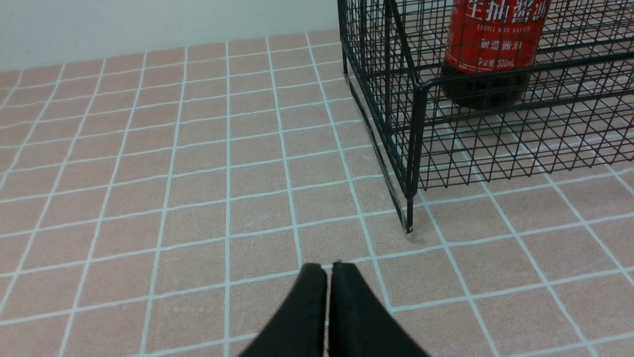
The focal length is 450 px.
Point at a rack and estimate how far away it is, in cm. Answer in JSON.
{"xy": [452, 145], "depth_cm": 35.3}
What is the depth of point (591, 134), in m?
0.371
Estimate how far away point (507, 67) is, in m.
0.319
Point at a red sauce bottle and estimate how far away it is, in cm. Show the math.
Location: (496, 26)
Opposite edges: (447, 42), (534, 58)
Apparent span = √((534 − 447)² + (58 − 42)²) = 88 px
True span ≈ 6.2 cm
Distance = focal length × true span / apparent span = 450 × 6.2 / 88 = 31.7 cm
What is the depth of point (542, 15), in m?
0.298
